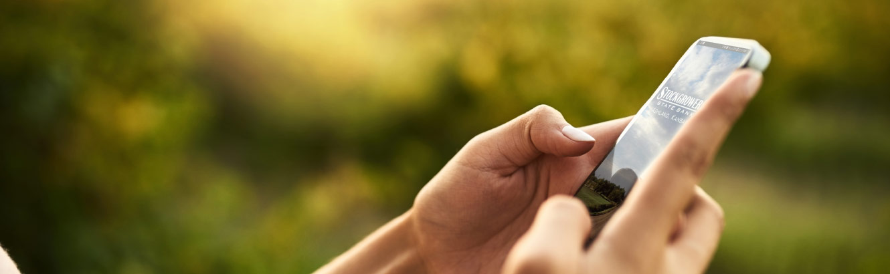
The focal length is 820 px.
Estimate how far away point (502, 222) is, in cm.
45.4
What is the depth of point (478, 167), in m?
0.451
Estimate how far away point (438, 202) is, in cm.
45.2
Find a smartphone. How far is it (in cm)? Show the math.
Pixel: (664, 120)
Endpoints: (587, 209), (737, 38)
Span in the image = √((737 − 587)² + (209 − 38)²) = 227 px
Actual span ≈ 11.0 cm
Distance = focal length × actual span ÷ span in the image = 820 × 11.0 ÷ 227 = 39.7 cm
